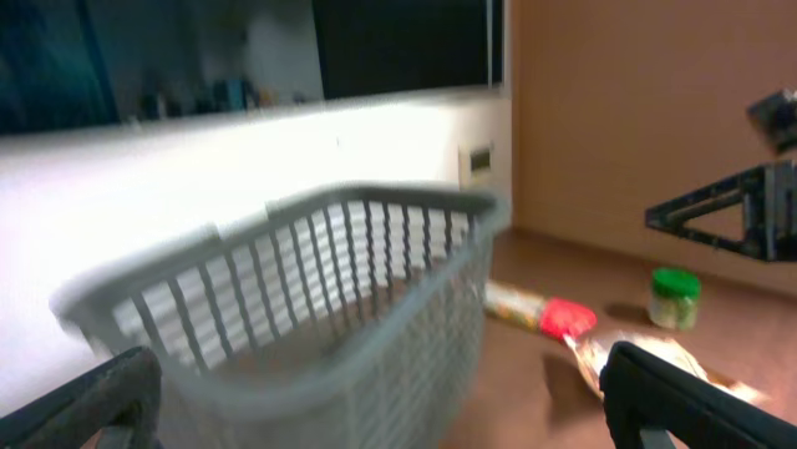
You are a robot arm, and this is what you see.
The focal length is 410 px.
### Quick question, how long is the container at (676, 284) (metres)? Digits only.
0.103

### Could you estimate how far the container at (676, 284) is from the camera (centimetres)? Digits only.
66.8

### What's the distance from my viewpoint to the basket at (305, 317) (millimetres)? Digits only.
606

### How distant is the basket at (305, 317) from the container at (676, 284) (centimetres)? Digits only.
60.8

